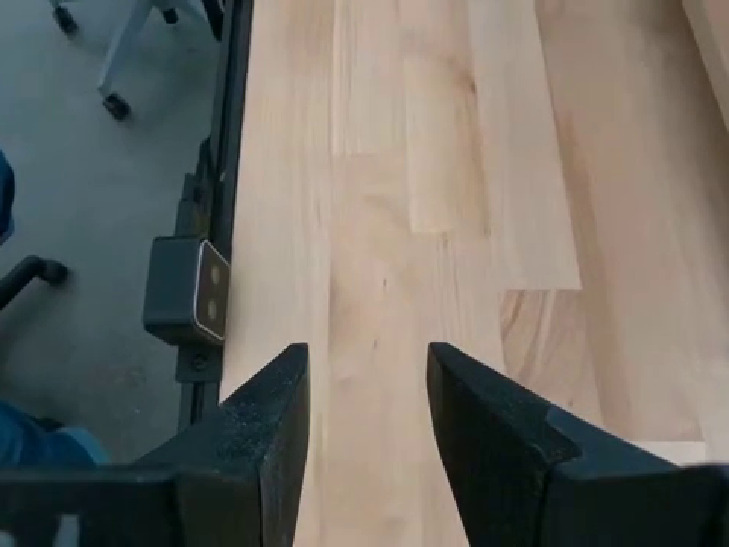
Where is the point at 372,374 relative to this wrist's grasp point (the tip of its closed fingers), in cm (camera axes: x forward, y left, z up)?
(14.8, -0.2, -3.4)

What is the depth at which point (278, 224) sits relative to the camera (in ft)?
0.934

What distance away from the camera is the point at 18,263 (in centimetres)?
103.3

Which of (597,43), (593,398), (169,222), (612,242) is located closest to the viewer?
(593,398)

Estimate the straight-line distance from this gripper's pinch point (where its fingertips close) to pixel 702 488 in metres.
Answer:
0.074

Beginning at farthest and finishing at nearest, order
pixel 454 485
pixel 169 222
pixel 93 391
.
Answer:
pixel 169 222, pixel 93 391, pixel 454 485

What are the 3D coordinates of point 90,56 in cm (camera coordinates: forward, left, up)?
(132.1, 77.3, 61.1)

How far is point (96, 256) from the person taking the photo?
1.116 metres

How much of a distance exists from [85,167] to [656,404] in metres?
1.318

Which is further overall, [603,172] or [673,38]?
[673,38]

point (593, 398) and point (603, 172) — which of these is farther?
point (603, 172)

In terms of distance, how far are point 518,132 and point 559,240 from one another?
0.241 feet

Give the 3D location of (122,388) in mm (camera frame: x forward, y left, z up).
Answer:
(1012, 521, -246)

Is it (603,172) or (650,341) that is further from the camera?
(603,172)

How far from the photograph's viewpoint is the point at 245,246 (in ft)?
0.917

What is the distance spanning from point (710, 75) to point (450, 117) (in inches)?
5.45

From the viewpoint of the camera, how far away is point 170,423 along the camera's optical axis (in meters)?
0.990

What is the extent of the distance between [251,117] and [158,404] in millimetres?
869

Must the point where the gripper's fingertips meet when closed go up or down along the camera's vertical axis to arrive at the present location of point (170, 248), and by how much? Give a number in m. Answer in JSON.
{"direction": "up", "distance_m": 0.031}

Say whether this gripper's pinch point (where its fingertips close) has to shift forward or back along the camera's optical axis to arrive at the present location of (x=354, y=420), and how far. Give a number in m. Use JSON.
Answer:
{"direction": "forward", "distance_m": 0.140}

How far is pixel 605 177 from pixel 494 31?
12.4 centimetres

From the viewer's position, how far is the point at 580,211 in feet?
0.955

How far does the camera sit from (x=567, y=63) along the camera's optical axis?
32.7 cm

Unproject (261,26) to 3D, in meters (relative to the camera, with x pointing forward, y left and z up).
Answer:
(0.335, 0.071, 0.171)

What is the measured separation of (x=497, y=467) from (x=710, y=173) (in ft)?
0.993

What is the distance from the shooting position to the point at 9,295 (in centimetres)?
101.0

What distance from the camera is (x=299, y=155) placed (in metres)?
0.300
